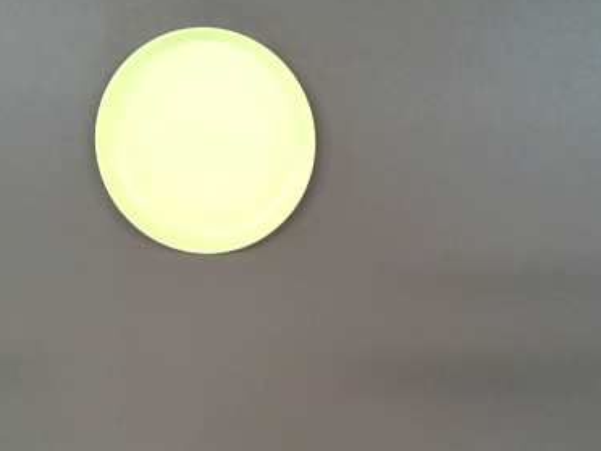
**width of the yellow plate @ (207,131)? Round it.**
It's about 7 in across.

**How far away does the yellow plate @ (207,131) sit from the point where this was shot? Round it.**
It's roughly 21 in from the lens.

